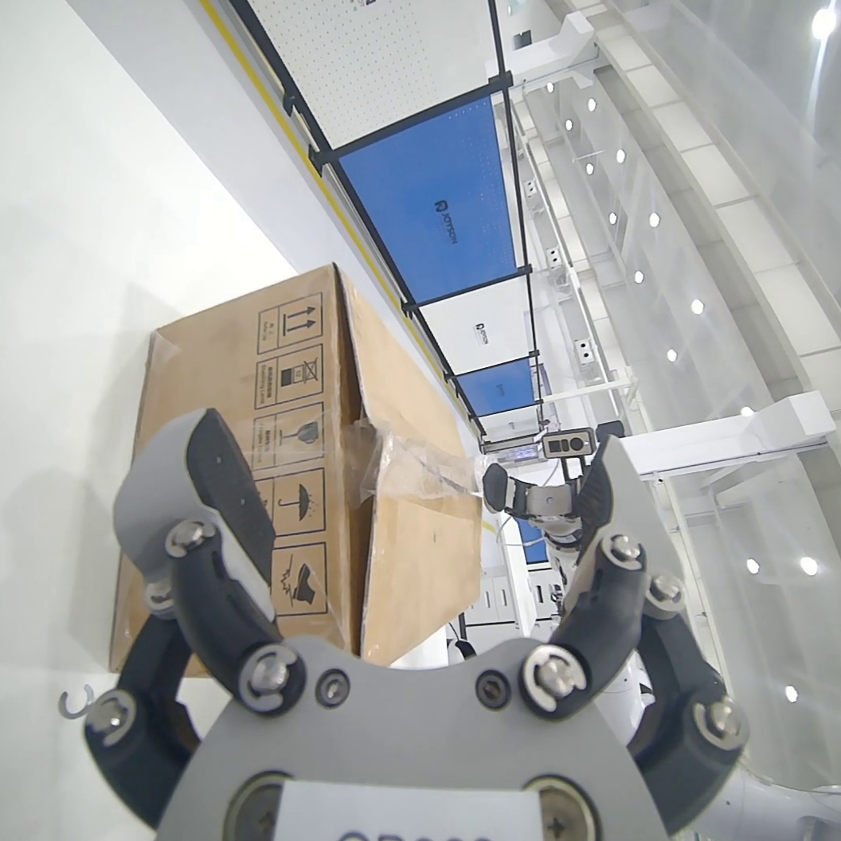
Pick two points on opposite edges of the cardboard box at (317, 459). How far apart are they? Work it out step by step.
Physical span ≈ 30.1 cm
Endpoints: (201, 312), (446, 622)
Span in the image = √((446 − 201)² + (622 − 312)²) = 395 px
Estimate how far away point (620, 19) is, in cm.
508.2
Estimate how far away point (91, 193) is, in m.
0.258
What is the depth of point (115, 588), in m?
0.227
